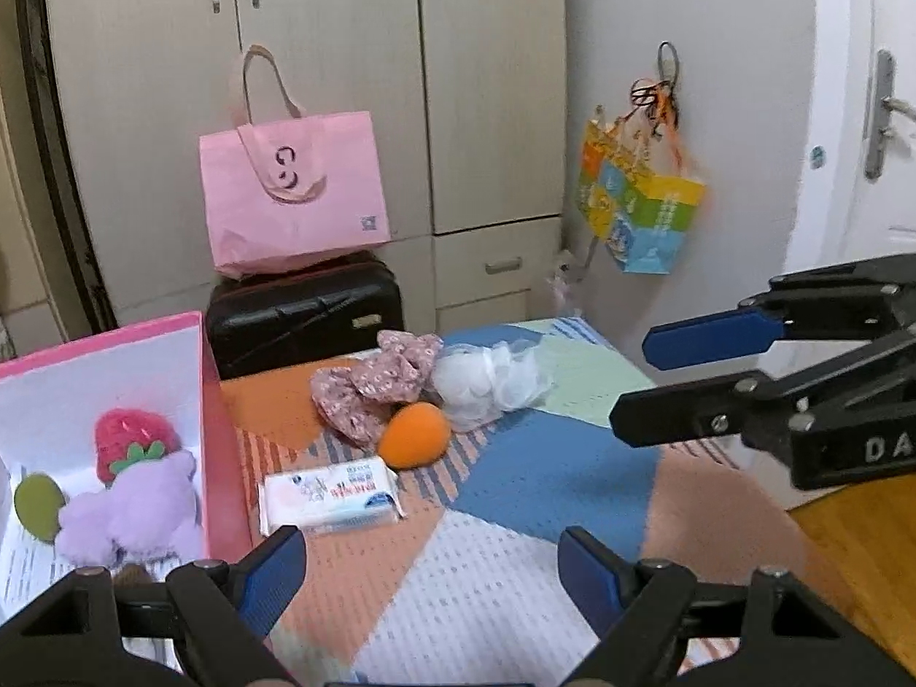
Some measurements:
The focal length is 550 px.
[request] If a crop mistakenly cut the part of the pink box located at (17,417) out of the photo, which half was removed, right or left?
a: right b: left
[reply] b: left
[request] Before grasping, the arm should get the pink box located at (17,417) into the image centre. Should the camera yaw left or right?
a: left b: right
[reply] a: left
